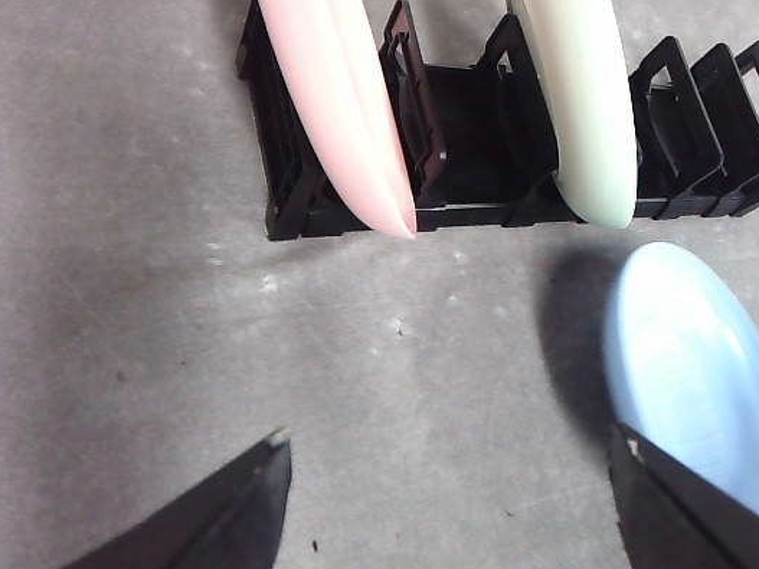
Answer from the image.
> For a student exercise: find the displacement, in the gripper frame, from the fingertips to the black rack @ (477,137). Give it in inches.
Right: 0.7 in, up: 0.4 in, forward: 14.1 in
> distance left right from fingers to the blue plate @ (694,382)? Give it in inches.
Right: 6.8 in
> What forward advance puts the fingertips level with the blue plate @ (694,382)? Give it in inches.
~12.2 in
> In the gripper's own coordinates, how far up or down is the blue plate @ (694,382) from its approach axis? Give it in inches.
Down: 6.1 in
